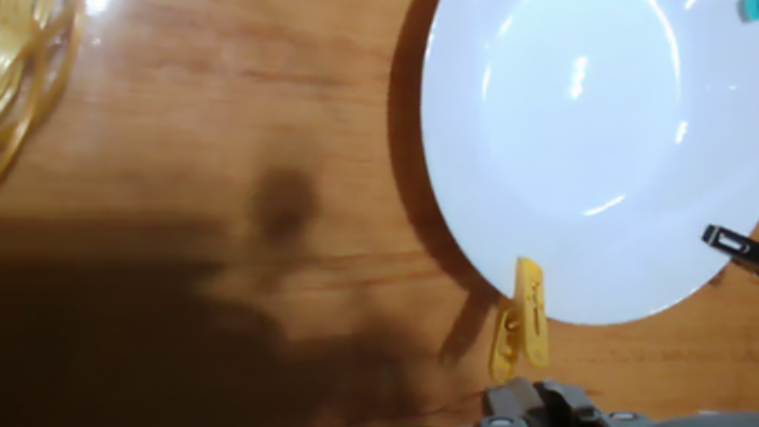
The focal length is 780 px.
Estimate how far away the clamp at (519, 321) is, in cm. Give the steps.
True size ~ 2.1 cm
Endpoints: (496, 321), (546, 321)
Apparent size = 546 - 496 = 50 px
Distance from the camera = focal length * true size / apparent size = 780 * 2.1 / 50 = 32.8 cm
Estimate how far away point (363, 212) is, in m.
0.340
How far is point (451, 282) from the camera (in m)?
0.364
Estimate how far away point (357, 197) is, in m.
0.338
